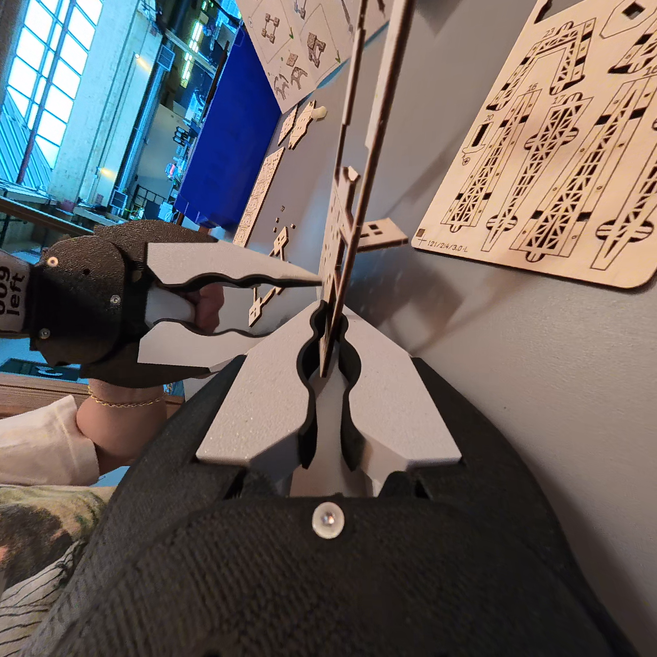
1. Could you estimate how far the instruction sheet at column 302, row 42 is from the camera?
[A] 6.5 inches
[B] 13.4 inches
[B]
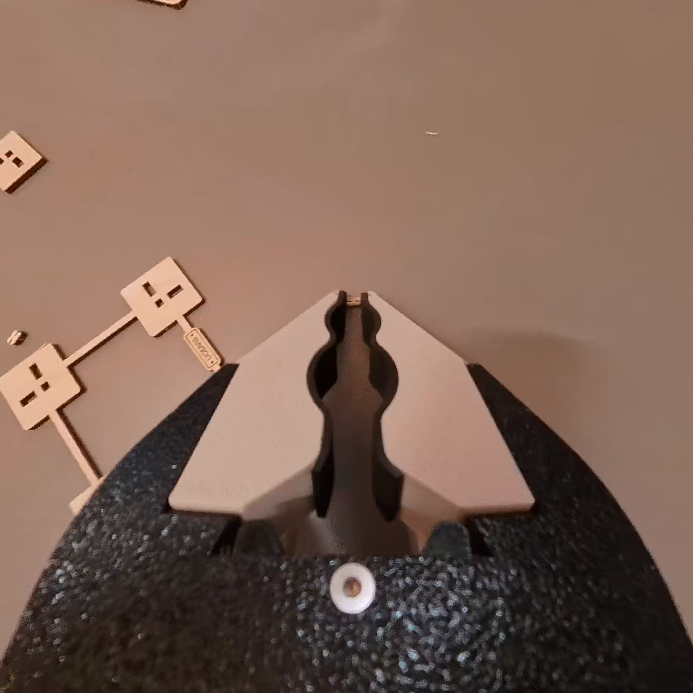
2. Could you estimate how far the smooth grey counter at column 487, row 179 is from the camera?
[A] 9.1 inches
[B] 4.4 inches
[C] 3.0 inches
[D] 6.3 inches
[D]
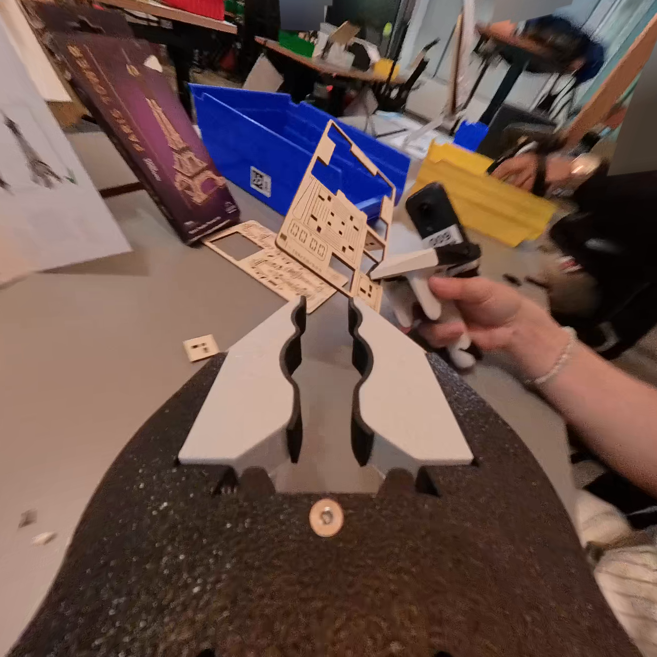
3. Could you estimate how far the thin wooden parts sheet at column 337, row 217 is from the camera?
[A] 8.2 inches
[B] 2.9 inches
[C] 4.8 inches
[A]
